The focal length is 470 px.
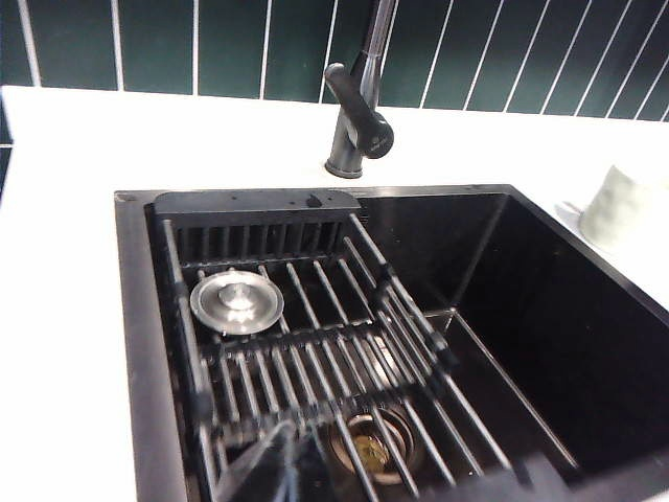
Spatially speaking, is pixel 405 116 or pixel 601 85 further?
pixel 601 85

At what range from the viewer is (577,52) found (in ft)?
2.342

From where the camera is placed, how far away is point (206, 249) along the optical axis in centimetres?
47.8

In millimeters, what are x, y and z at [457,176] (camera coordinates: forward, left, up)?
(653, -157, 105)

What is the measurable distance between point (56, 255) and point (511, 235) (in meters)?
0.511

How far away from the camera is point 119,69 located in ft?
1.635

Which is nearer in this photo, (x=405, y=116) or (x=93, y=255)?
(x=93, y=255)

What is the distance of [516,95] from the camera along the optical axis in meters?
0.724

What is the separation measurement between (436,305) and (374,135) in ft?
1.034

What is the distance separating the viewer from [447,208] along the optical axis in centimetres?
60.2

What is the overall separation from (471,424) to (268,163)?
0.369m

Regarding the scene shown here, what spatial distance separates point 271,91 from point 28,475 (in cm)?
46.0

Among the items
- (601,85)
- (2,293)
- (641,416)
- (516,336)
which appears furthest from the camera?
(601,85)

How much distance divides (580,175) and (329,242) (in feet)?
1.469

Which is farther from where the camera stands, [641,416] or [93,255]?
[641,416]

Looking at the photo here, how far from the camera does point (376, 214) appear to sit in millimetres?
564

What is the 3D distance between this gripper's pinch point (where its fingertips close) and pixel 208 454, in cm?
22.6

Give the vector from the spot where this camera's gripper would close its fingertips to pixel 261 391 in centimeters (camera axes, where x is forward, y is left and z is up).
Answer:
(30.7, 6.0, -8.0)

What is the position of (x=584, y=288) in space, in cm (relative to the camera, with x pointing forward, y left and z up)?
(53.7, -27.2, -4.0)

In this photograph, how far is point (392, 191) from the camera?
56.6 cm

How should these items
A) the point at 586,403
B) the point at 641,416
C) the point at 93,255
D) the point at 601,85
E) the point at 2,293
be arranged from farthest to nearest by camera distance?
the point at 601,85
the point at 586,403
the point at 641,416
the point at 93,255
the point at 2,293

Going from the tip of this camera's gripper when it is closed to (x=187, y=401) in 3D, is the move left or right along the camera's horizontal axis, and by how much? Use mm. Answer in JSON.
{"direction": "left", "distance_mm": 95}

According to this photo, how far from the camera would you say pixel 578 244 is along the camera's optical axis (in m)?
0.556

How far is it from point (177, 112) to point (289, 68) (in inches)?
5.49

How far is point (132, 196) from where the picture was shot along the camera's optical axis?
1.481ft

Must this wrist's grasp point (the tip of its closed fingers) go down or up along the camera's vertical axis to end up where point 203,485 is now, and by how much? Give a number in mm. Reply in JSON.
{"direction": "down", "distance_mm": 99}

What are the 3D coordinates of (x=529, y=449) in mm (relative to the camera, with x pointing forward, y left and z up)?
(557, -217, -230)
